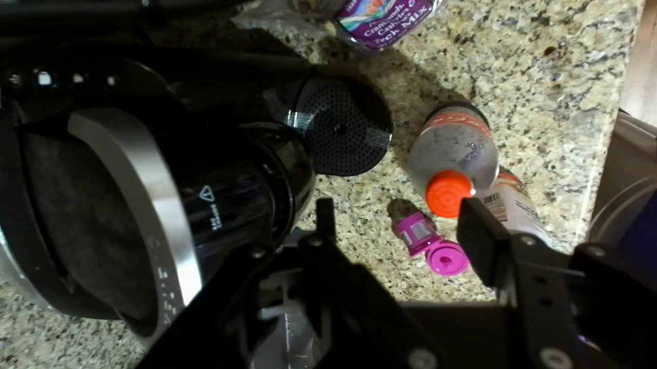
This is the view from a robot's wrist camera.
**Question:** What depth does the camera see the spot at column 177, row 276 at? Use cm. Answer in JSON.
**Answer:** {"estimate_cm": 14.9}

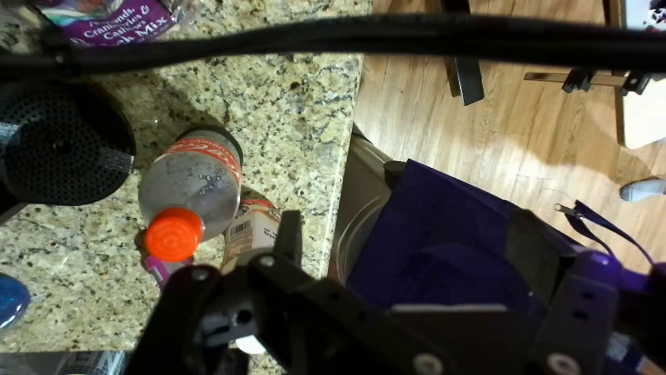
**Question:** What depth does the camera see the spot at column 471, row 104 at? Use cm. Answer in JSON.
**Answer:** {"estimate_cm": 145.2}

